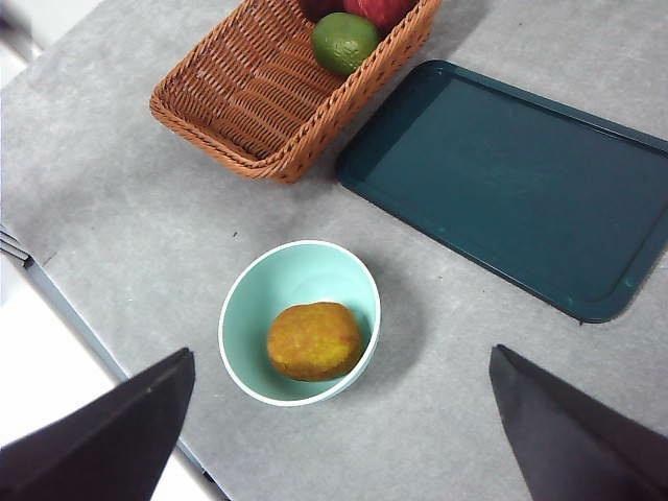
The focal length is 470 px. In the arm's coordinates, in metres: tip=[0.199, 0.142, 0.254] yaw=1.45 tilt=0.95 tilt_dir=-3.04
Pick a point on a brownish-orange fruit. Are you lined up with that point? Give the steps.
Brownish-orange fruit: at (314, 341)
Going straight down, the gripper lands at: (442, 468)
Error right in the picture ≈ -0.076 m
Error up in the picture ≈ 0.076 m
Picture right, in the arm's axes = (cos(yaw), sin(yaw)) = (cos(1.45), sin(1.45)) = (0.121, 0.993)
Picture up, in the arm's axes = (-sin(yaw), cos(yaw)) = (-0.993, 0.121)
Move = error right × picture right + error up × picture up = -0.076 × (0.121, 0.993) + 0.076 × (-0.993, 0.121) = (-0.085, -0.066) m
New position = tip + move = (0.199, 0.142) + (-0.085, -0.066) = (0.114, 0.076) m
Distance to move = √((-0.085)² + (-0.066)²) = 0.108 m
Lined up (within 0.02 m)? 0.108 ≥ 0.02, so no
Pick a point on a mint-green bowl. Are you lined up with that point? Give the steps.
Mint-green bowl: at (303, 271)
Going straight down, the gripper lands at: (442, 468)
Error right in the picture ≈ -0.093 m
Error up in the picture ≈ 0.142 m
Picture right, in the arm's axes = (cos(yaw), sin(yaw)) = (cos(1.45), sin(1.45)) = (0.121, 0.993)
Picture up, in the arm's axes = (-sin(yaw), cos(yaw)) = (-0.993, 0.121)
Move = error right × picture right + error up × picture up = -0.093 × (0.121, 0.993) + 0.142 × (-0.993, 0.121) = (-0.152, -0.075) m
New position = tip + move = (0.199, 0.142) + (-0.152, -0.075) = (0.047, 0.067) m
Distance to move = √((-0.152)² + (-0.075)²) = 0.169 m
Lined up (within 0.02 m)? 0.169 ≥ 0.02, so no
